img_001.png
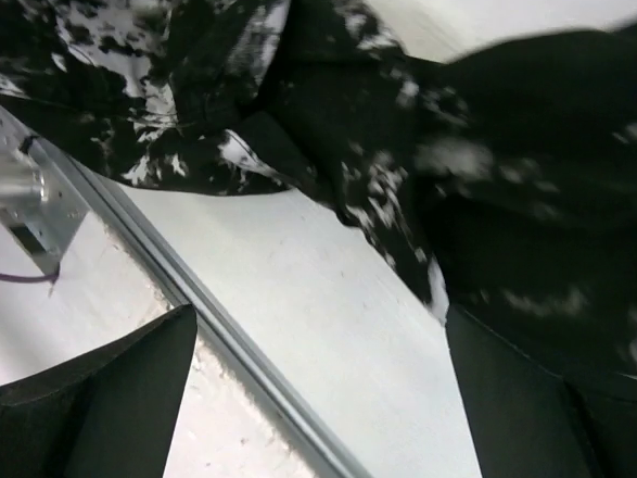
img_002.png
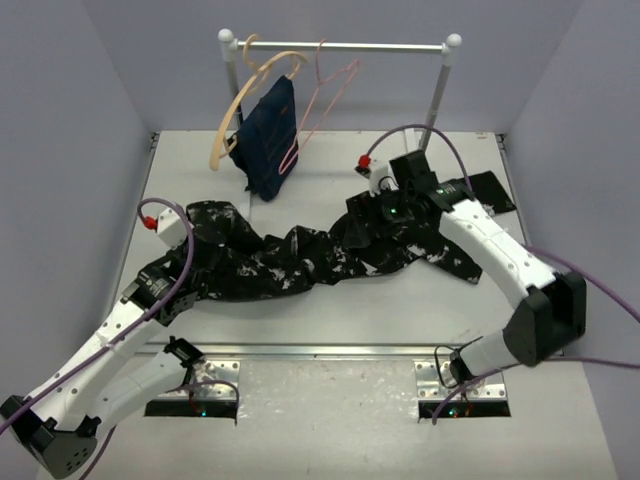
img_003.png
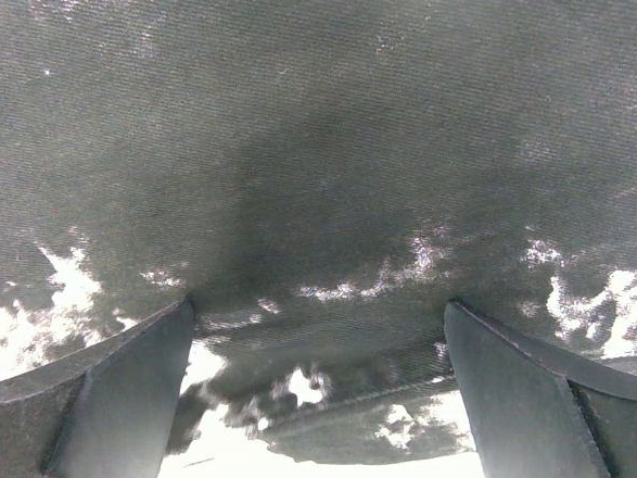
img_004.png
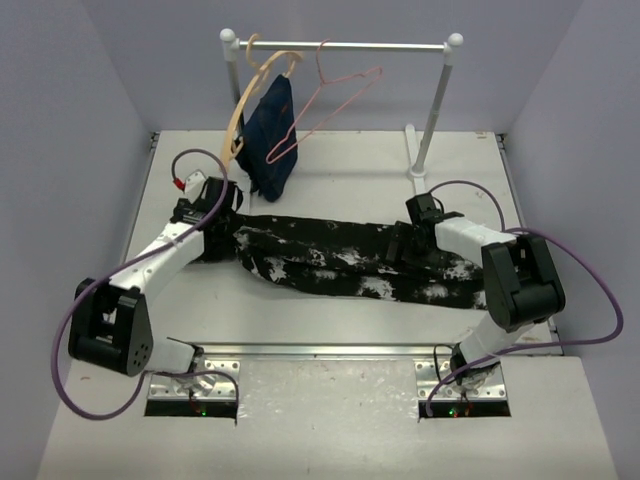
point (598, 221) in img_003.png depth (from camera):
12.3 centimeters.
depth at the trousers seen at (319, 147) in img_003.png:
11.9 centimeters.
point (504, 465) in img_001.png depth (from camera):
10.0 centimeters.
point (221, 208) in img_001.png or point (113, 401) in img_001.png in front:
Point (113, 401) in img_001.png.
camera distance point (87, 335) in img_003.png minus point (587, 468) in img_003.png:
9.5 centimeters.
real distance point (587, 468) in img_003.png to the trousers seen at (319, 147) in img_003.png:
9.3 centimeters.
